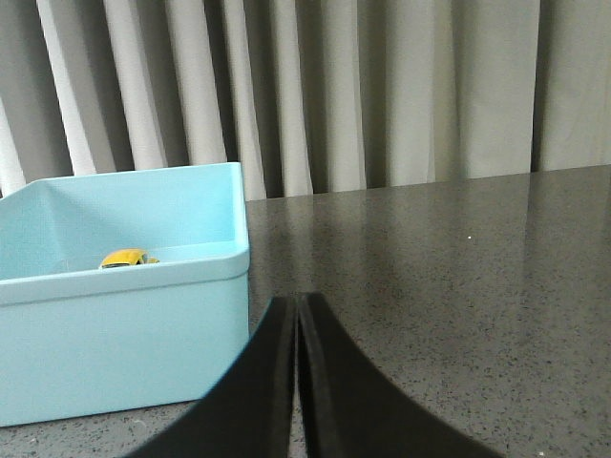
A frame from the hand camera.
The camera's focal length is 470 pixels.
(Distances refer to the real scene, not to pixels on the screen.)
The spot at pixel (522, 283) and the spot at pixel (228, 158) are 50 cm apart.
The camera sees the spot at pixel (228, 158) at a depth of 78 cm.
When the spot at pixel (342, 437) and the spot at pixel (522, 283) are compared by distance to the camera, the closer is the spot at pixel (342, 437).
